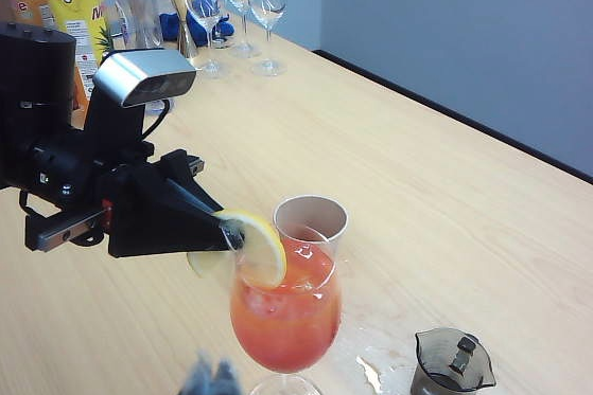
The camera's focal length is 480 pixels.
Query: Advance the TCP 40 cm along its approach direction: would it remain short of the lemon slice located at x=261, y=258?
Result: no
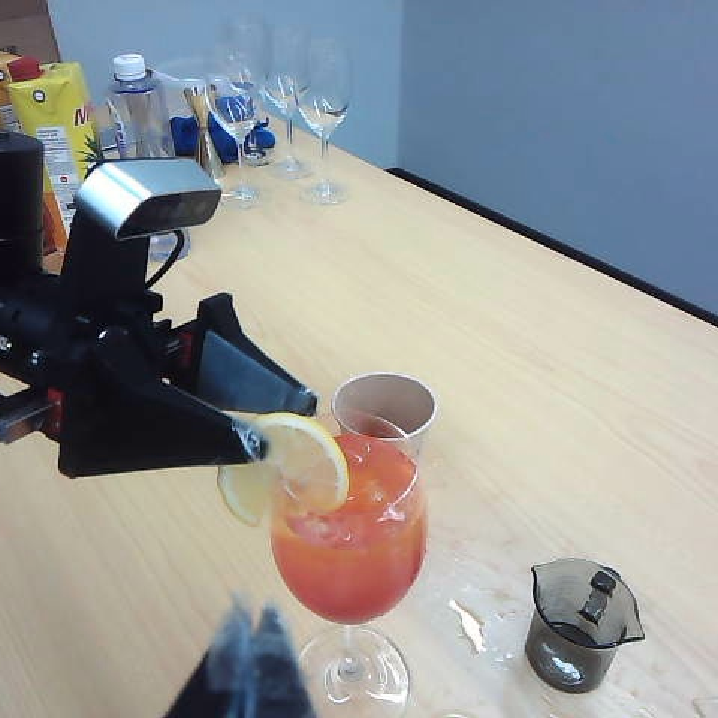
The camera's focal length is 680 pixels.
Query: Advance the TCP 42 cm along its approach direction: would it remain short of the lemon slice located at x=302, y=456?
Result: no
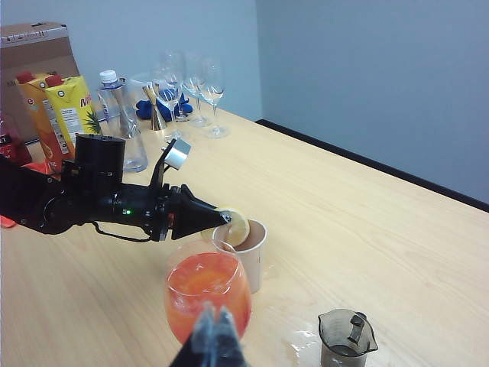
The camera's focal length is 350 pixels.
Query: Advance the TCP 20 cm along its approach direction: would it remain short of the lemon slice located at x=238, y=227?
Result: yes
